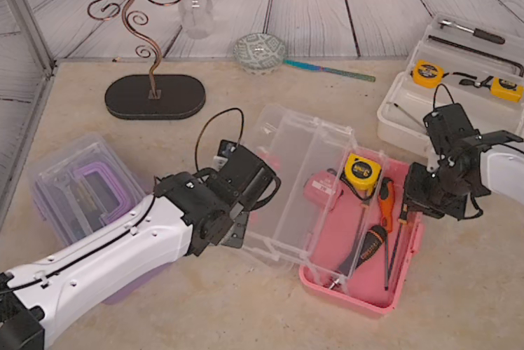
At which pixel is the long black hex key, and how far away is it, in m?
(521, 67), 1.062 m
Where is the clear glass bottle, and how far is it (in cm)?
(197, 12), 107.0 cm
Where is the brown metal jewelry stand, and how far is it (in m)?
(155, 96), 1.144 m
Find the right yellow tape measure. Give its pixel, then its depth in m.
(515, 95), 1.039 m
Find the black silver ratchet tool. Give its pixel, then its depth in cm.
(443, 22), 113.8 cm
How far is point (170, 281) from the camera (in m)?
0.904
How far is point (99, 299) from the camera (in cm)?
49.4
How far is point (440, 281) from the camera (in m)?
0.899
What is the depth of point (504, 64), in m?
1.068
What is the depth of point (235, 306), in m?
0.875
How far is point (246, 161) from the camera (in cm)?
65.9
